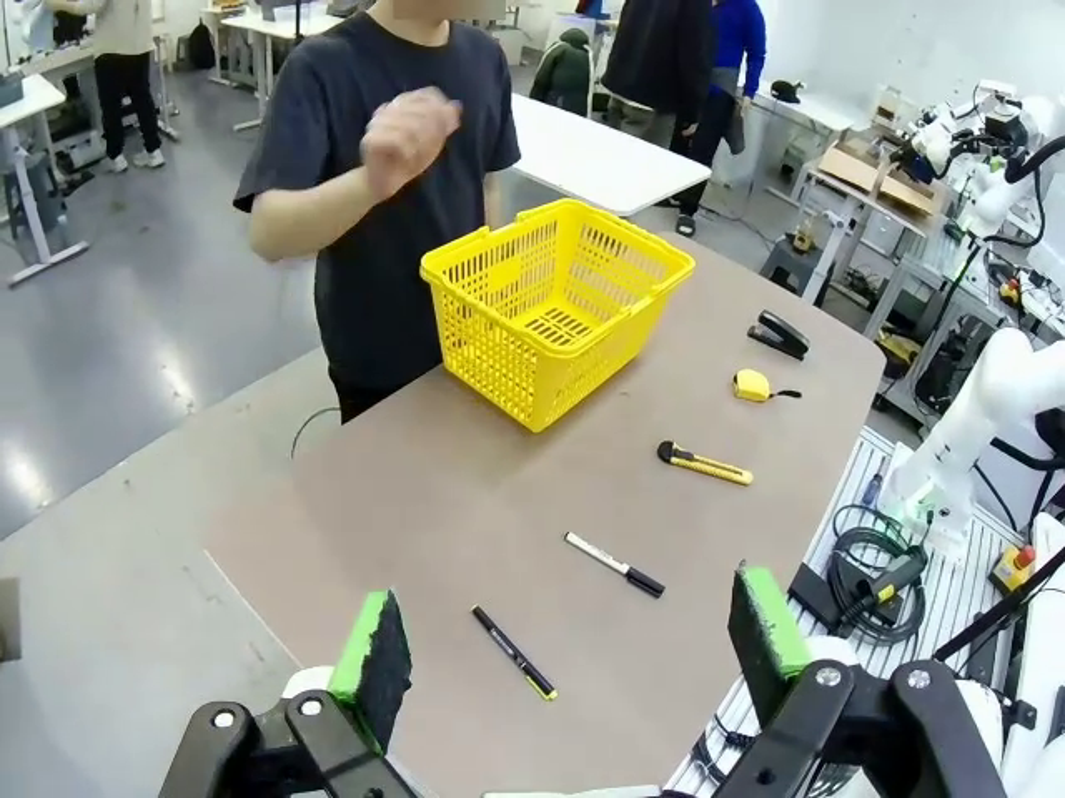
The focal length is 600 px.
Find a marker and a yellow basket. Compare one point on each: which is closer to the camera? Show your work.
Marker: pixel (638, 577), depth ≈ 69.6 cm
Yellow basket: pixel (549, 300), depth ≈ 104.6 cm
Comparison: 69.6 < 104.6
Closer: marker
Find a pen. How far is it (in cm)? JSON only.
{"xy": [534, 677], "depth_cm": 59.3}
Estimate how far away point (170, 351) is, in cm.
212.1
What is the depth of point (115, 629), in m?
1.318
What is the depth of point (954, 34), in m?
3.022
